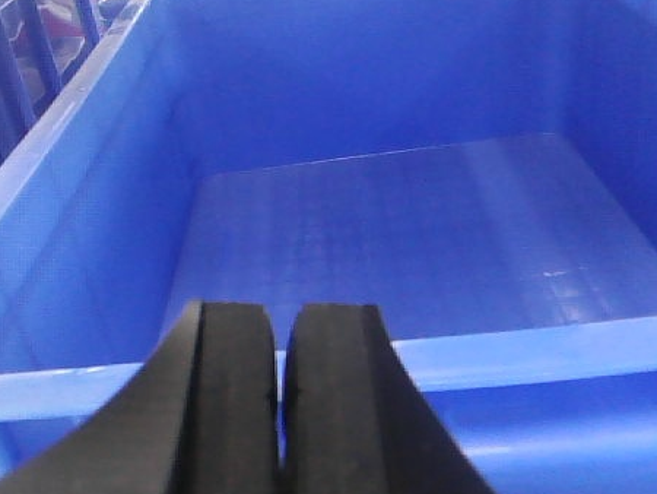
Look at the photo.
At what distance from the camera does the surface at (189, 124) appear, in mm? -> Roughly 550mm from the viewpoint.
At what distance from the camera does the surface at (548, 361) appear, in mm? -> Roughly 161mm from the viewpoint.
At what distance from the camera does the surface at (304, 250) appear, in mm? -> Roughly 481mm from the viewpoint.
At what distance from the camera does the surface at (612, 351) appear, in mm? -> Roughly 162mm from the viewpoint.
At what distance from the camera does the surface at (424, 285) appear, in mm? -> Roughly 436mm from the viewpoint.
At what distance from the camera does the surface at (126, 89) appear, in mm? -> Roughly 411mm from the viewpoint.
